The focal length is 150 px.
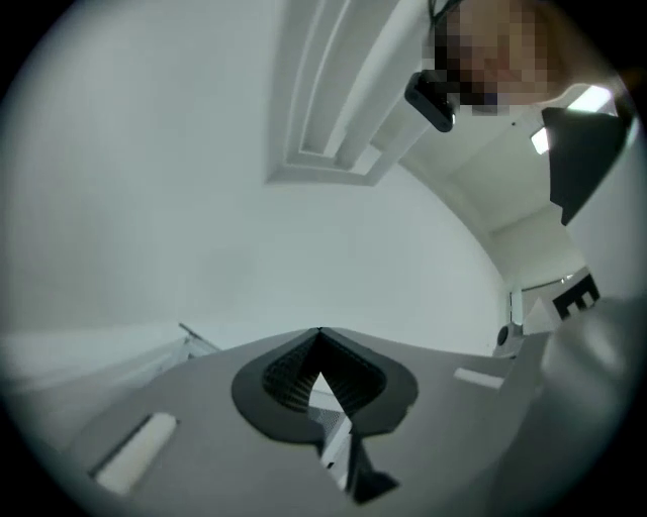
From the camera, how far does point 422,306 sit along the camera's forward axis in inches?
29.64

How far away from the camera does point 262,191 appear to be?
0.722 metres

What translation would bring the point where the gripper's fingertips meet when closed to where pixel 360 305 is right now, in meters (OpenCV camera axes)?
(0.157, 0.167, 0.559)

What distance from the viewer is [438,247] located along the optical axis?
942 mm

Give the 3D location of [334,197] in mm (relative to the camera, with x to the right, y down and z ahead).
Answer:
(57, -337, 825)

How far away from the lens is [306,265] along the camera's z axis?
26.31 inches

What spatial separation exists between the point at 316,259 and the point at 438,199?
131.1cm

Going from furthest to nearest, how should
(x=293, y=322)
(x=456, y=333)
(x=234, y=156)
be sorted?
(x=456, y=333), (x=293, y=322), (x=234, y=156)

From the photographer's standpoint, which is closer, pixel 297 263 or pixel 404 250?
pixel 297 263

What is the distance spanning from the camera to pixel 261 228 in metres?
0.662

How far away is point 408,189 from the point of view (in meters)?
1.061

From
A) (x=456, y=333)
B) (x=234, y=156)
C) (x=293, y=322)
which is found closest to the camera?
(x=234, y=156)

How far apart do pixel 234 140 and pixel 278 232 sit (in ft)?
1.338

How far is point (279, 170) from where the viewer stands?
78.8 cm

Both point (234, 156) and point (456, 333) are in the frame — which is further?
point (456, 333)

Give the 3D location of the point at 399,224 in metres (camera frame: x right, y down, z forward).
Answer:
(0.476, -0.205, 0.895)

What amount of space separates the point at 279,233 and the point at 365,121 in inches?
28.43

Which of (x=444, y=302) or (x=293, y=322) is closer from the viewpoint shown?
(x=293, y=322)

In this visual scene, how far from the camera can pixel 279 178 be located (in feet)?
2.539

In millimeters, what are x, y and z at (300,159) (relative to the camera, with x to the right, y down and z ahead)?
(-146, -618, 859)

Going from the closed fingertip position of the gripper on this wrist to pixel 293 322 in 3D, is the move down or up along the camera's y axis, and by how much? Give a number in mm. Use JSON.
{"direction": "down", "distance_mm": 208}

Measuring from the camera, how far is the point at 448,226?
1.080m

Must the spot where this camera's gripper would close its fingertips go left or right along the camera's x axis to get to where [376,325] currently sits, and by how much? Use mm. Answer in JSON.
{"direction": "right", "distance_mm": 236}

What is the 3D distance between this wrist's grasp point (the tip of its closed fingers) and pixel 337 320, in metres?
0.559

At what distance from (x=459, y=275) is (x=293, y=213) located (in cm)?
124.6

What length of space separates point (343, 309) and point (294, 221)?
46.5 centimetres

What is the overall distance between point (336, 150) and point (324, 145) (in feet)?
0.329
